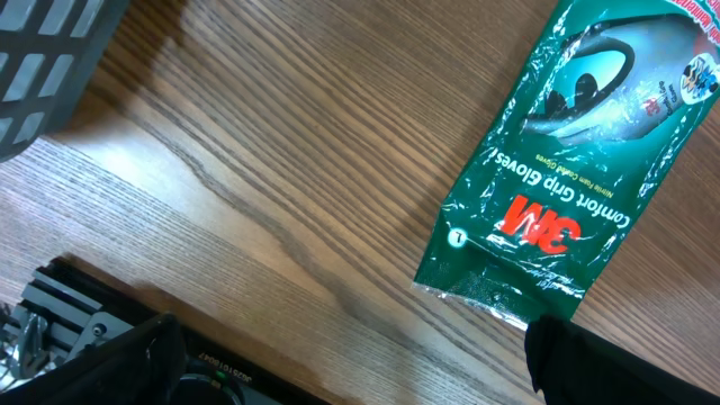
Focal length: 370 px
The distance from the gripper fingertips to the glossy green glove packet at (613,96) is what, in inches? 9.5 in
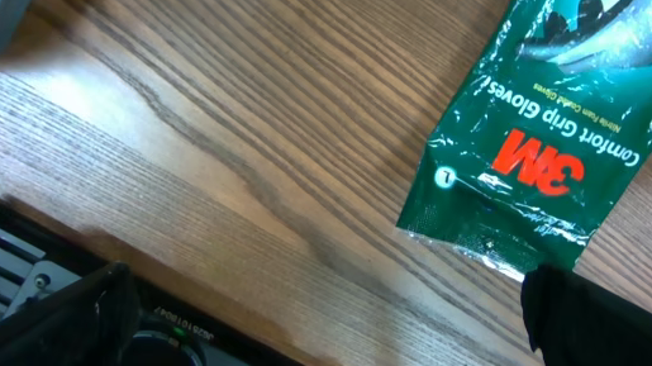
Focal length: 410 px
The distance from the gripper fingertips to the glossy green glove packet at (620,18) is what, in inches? 9.5 in
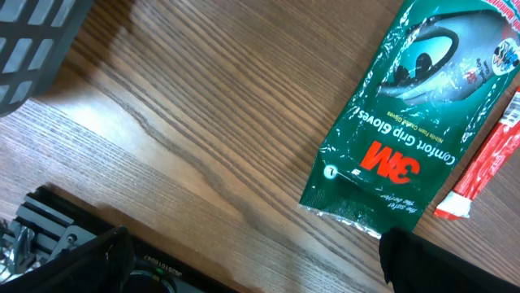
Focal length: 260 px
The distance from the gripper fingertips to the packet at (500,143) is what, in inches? 12.0 in
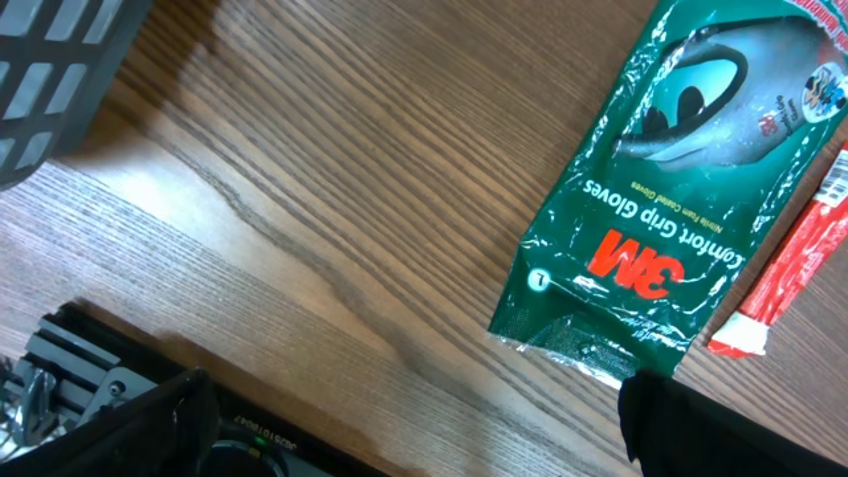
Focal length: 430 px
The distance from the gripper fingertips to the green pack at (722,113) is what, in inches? 9.5 in
